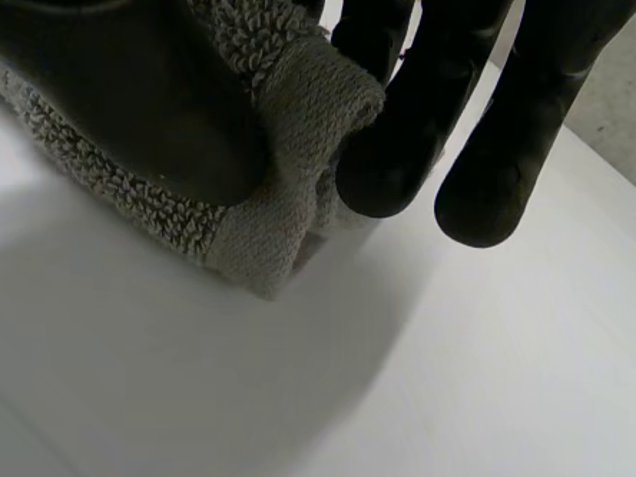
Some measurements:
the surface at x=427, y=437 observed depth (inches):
6.0
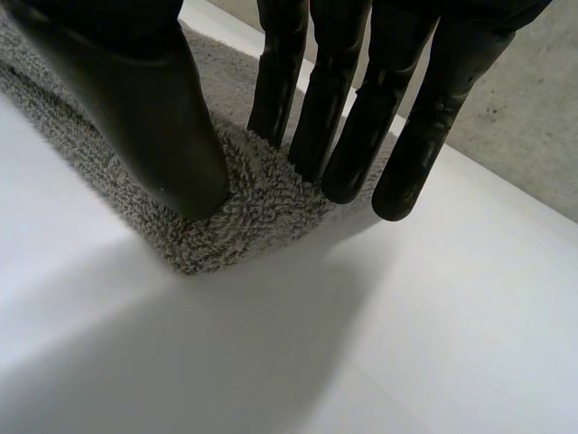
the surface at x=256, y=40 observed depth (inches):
24.7
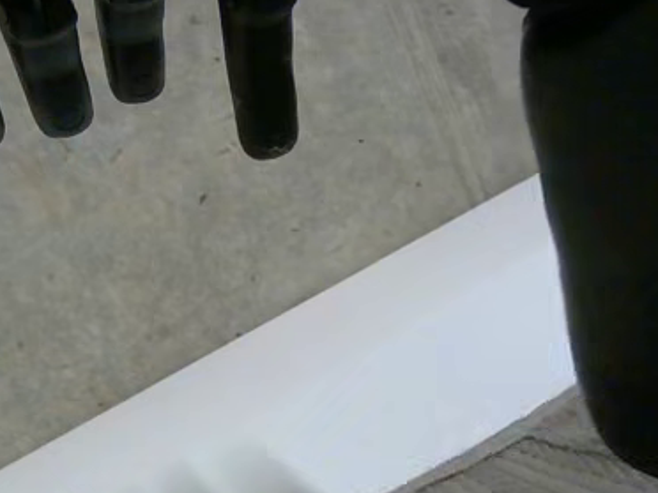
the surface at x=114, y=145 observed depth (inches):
18.4
